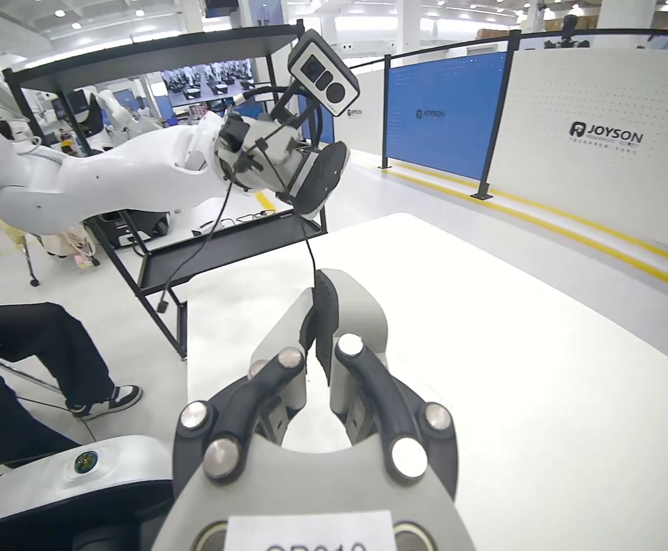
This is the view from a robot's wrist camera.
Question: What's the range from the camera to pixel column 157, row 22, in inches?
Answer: about 129.7 inches

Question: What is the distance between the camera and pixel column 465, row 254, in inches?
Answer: about 20.2 inches

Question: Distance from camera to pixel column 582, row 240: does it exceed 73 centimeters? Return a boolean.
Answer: true

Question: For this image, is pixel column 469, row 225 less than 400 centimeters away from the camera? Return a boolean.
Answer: true

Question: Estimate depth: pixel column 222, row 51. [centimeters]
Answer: about 72.7 centimeters

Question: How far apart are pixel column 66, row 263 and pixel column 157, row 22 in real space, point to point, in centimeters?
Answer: about 395.8 centimeters

